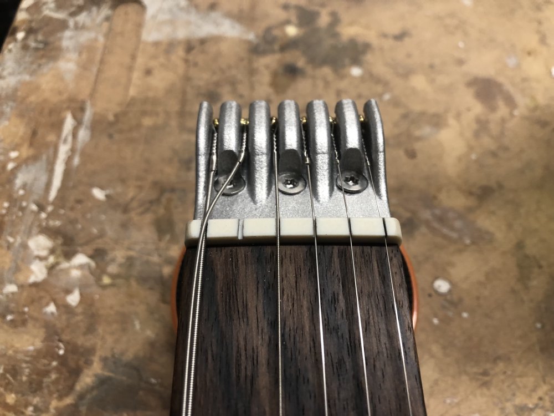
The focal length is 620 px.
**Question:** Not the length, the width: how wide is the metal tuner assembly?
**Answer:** ~1.5 inches

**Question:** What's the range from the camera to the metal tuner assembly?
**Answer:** ~5.2 inches

